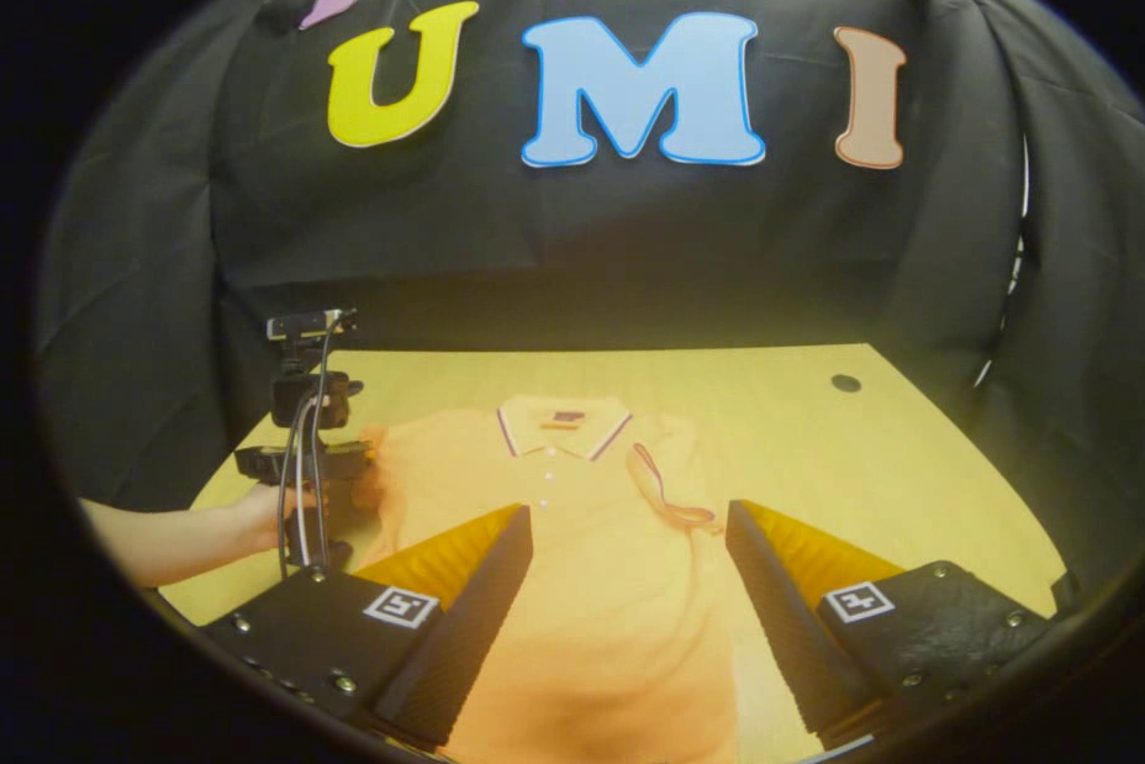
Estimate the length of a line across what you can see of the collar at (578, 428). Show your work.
Real span ~ 15.8 cm
Opposite edges: (501, 427), (622, 429)
Apparent span = sqrt((622 - 501)**2 + (429 - 427)**2) = 121 px
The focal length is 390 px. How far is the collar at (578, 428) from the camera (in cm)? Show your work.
Distance from the camera = focal length * real span / apparent span = 390 * 15.8 / 121 = 50.9 cm
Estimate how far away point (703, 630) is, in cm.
24.4
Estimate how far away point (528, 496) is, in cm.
38.7
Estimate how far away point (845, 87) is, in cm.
41.3
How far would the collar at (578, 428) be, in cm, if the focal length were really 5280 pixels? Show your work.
Distance from the camera = focal length * real span / apparent span = 5280 * 15.8 / 121 = 689.5 cm
